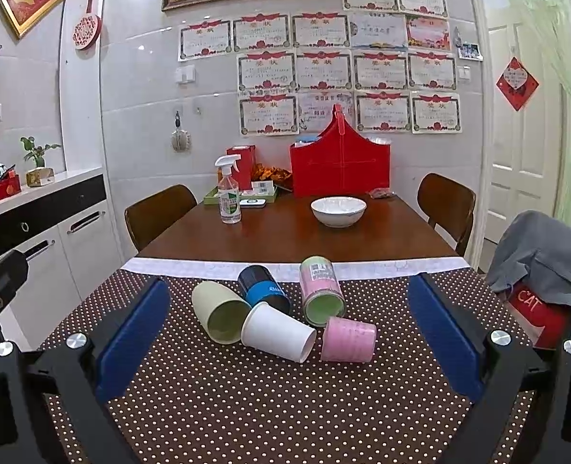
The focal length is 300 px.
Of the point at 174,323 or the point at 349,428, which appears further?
the point at 174,323

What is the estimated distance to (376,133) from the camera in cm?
131.4

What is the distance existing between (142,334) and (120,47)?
1.77m

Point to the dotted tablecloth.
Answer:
(239, 416)

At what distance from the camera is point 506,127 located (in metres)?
1.78

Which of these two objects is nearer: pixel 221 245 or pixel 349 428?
pixel 349 428

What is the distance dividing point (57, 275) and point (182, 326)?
1110mm

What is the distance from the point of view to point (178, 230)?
0.92 metres

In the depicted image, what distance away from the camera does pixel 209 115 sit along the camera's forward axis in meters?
1.35

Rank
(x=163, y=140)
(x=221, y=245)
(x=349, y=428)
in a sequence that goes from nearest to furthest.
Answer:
(x=349, y=428)
(x=221, y=245)
(x=163, y=140)

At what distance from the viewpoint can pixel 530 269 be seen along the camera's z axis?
0.57 meters

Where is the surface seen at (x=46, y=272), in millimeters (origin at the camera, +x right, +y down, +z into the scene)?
(-1100, 233, 1032)

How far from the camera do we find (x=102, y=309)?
0.51m

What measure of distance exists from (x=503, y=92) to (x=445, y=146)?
3.897ft

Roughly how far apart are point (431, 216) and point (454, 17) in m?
1.06

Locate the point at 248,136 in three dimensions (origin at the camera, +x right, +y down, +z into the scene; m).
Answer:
(-0.180, -0.456, 1.371)

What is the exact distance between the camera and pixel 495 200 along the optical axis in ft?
6.83

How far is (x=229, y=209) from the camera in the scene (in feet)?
3.15
